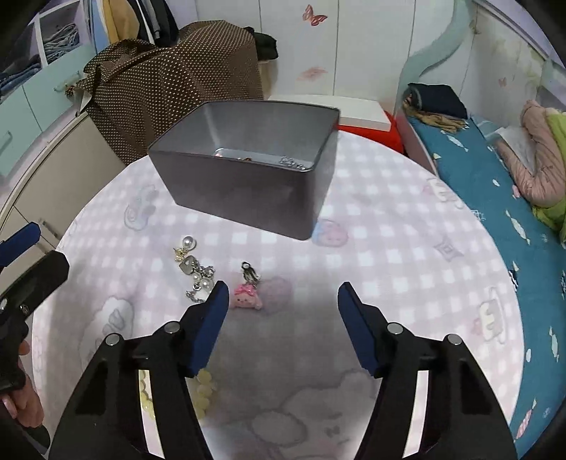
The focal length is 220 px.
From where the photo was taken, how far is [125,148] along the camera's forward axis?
0.65 m

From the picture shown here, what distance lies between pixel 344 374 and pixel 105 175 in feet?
3.12

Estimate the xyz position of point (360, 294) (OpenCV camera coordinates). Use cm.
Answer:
(5.4, 4.4, 14.1)

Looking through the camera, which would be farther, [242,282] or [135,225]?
[135,225]

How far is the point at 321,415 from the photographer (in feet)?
0.32

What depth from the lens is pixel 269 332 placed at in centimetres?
13.1

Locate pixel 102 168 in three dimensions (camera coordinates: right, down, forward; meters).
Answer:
(-0.696, -0.239, 0.606)

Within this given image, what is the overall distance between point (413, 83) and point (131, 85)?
1234 millimetres

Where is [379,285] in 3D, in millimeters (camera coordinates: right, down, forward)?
(69, 39, 143)

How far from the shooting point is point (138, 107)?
19.44 inches

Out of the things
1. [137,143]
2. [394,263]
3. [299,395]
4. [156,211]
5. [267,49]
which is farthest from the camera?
[267,49]

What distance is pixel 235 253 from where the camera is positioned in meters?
0.17

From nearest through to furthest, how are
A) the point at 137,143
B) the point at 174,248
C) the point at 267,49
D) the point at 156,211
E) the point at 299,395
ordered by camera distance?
the point at 299,395
the point at 174,248
the point at 156,211
the point at 137,143
the point at 267,49

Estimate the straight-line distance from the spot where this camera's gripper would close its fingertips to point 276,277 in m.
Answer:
0.03

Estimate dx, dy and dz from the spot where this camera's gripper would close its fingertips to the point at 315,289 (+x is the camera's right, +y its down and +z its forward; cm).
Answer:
(2.1, 0.4, 1.7)

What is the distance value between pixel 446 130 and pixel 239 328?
1192 mm

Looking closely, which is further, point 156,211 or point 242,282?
point 156,211

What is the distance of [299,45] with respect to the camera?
84.6 centimetres

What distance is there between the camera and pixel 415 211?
17.7cm

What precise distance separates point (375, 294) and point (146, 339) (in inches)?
5.47

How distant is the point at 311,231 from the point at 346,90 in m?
1.22

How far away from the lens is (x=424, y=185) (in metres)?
0.20

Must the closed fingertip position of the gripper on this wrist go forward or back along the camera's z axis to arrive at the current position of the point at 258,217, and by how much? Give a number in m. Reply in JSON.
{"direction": "forward", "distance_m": 0.036}

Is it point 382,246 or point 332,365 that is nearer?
point 332,365

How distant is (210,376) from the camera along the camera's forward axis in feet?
0.37

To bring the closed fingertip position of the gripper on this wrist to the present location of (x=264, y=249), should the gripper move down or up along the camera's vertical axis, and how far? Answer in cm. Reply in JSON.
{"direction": "up", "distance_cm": 2.2}

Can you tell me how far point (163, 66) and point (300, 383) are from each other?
65.3 cm
